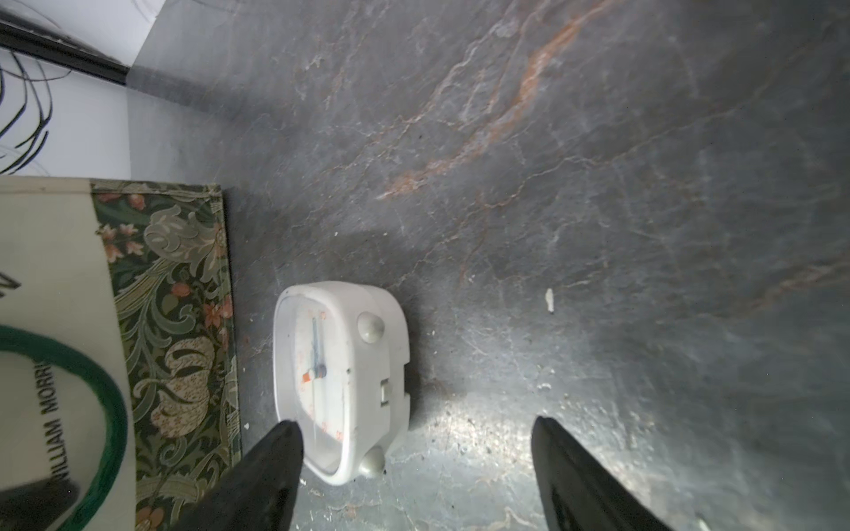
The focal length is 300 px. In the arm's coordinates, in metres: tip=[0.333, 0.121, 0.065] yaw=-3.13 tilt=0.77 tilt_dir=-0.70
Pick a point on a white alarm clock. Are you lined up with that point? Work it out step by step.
White alarm clock: at (341, 327)
Going straight down, the gripper lands at: (490, 379)
Offset right in the image ≈ -0.049 m
Offset up in the image ≈ 0.025 m
Image right, in the arm's axes = (cos(yaw), sin(yaw)) = (cos(-3.13), sin(-3.13)) = (-1.000, -0.012)
Image up, in the arm's axes = (-sin(yaw), cos(yaw)) = (0.012, -1.000)
Move = offset right × image right + offset up × image up = -0.049 × (-1.000, -0.012) + 0.025 × (0.012, -1.000) = (0.049, -0.024) m
New position = tip + move = (0.333, 0.121) + (0.049, -0.024) = (0.382, 0.097) m
Distance to move = √(0.049² + (-0.024)²) = 0.055 m
Lined up (within 0.02 m)? 0.055 ≥ 0.02, so no
